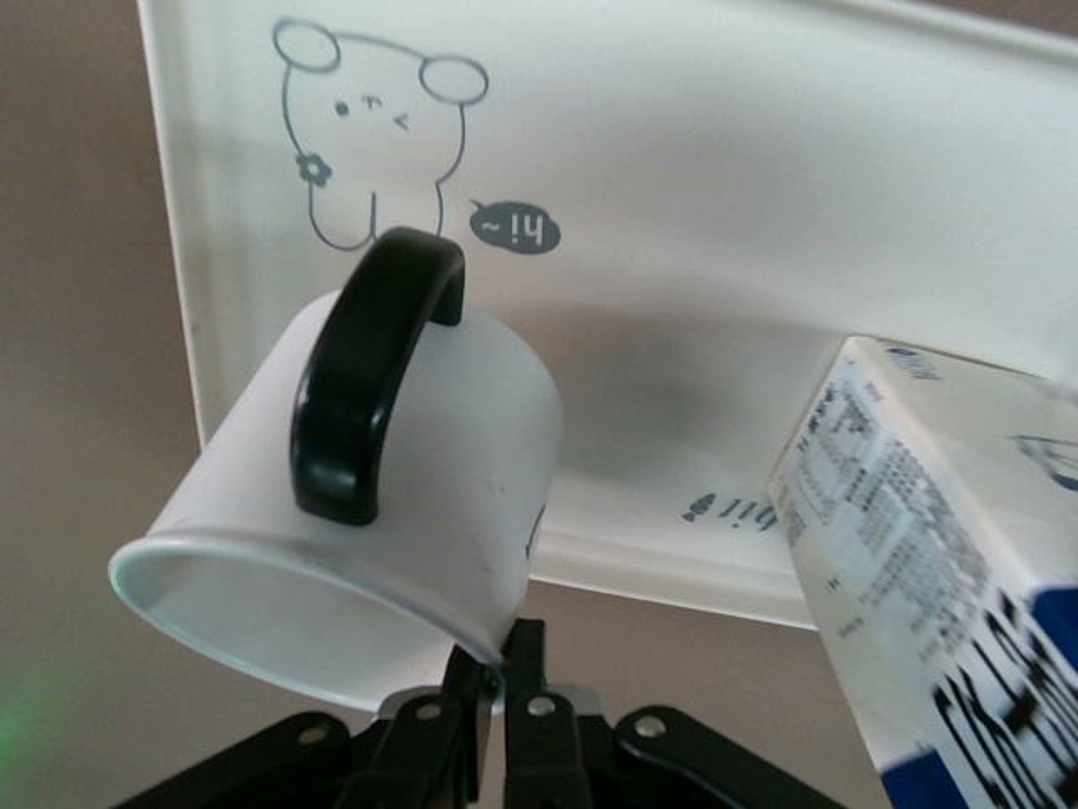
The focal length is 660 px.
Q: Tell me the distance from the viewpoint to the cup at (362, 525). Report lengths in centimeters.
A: 12.3 centimeters
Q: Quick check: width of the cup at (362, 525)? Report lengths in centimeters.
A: 7.8 centimeters
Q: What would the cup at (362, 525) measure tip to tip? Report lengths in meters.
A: 0.115 meters
